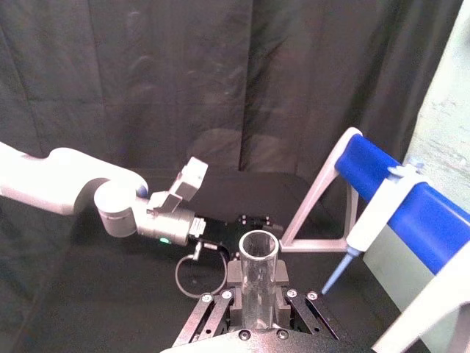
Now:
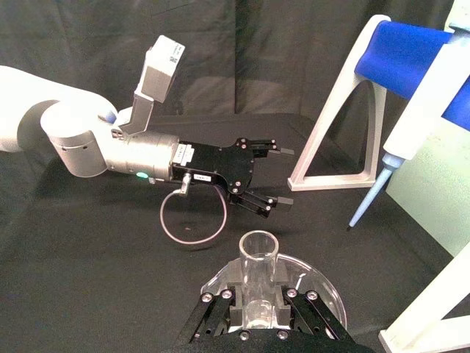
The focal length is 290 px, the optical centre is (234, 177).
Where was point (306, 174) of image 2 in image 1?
[295, 238]
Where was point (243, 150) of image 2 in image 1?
[243, 225]
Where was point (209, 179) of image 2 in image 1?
[216, 247]
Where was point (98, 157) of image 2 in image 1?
[131, 223]
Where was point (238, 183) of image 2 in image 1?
[237, 254]
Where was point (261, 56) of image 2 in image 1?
[265, 126]
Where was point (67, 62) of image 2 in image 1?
[101, 121]
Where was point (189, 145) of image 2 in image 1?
[202, 219]
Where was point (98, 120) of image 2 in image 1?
[136, 197]
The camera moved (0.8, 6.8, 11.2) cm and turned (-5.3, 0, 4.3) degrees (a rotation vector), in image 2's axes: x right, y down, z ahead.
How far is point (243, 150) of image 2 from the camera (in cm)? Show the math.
Same point in image 1: (243, 225)
Lens distortion: small
Without the rotation = (243, 225) rotated by (5.3, 0, -4.3) degrees = (245, 197)
Parallax in y = 197 − 150 = 47 px
Pixels from centre = 197 − 177 = 20 px
Depth = (focal length × move down − pixels from centre × move ahead) ÷ parallax = (290 × 6.8 − 20 × 11.2) ÷ 47 = (1972 − 224) ÷ 47 = 1748 ÷ 47 = 37.2 cm
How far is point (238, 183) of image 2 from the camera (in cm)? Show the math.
Same point in image 1: (237, 254)
Lens distortion: small
Without the rotation = (237, 254) rotated by (5.3, 0, -4.3) degrees = (242, 225)
Parallax in y = 225 − 183 = 42 px
Pixels from centre = 225 − 177 = 48 px
Depth = (focal length × move down − pixels from centre × move ahead) ÷ parallax = (290 × 6.8 − 48 × 11.2) ÷ 42 = (1972 − 537.6) ÷ 42 = 1434.4 ÷ 42 = 34.2 cm
